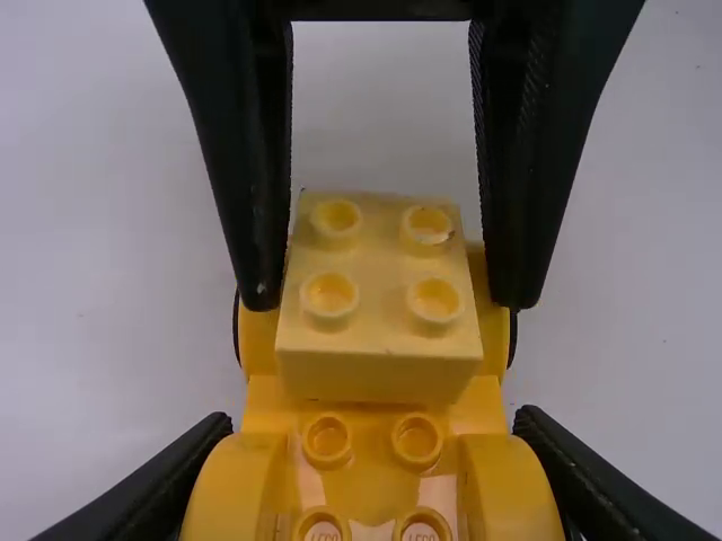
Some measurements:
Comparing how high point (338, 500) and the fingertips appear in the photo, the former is lower.
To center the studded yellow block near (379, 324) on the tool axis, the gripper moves 0.0 inches right and 1.3 inches up.
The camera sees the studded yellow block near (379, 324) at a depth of 2.9 inches.
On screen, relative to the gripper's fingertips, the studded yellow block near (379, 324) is higher.
